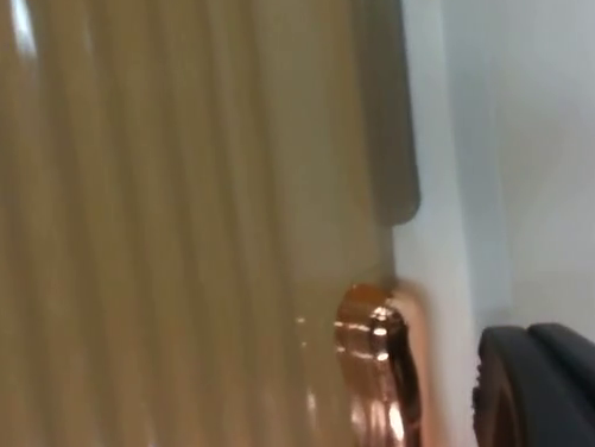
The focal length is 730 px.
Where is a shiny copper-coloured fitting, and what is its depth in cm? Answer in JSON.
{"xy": [378, 367], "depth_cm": 12.8}
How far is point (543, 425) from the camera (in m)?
0.088
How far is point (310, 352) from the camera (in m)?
0.131
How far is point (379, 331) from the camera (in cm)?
12.7
